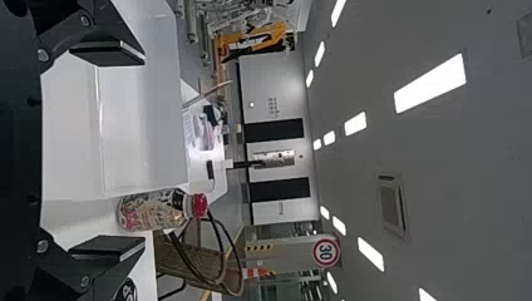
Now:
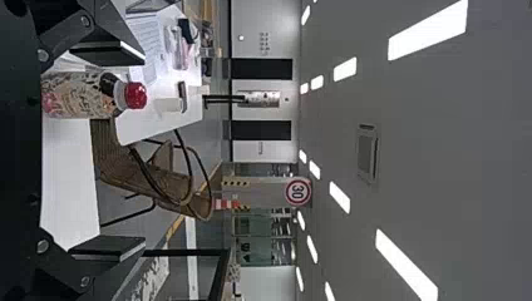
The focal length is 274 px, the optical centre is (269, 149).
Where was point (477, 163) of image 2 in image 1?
[513, 208]
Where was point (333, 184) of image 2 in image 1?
[361, 240]
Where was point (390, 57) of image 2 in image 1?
[398, 110]
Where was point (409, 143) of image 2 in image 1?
[435, 191]
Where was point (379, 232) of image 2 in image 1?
[422, 292]
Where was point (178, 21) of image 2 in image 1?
[204, 108]
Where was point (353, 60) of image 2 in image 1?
[361, 115]
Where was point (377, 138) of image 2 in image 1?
[399, 189]
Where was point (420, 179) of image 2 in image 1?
[455, 229]
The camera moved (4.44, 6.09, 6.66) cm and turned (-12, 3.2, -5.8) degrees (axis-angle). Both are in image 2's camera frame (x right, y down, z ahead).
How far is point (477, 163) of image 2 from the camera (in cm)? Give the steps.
Match in image 1: (513, 208)
Lens distortion: small
Corrected for the turn = (513, 208) rotated by (12, -3.2, 5.8) degrees = (476, 170)
Disparity in y = 170 - 163 = 7 px, too small to triangulate
Depth ≈ 199.9 cm
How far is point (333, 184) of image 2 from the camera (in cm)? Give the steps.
Match in image 1: (361, 240)
Lens distortion: small
Corrected for the turn = (361, 240) rotated by (12, -3.2, 5.8) degrees = (334, 186)
Disparity in y = 186 - 184 = 2 px, too small to triangulate
Depth ≈ 549.4 cm
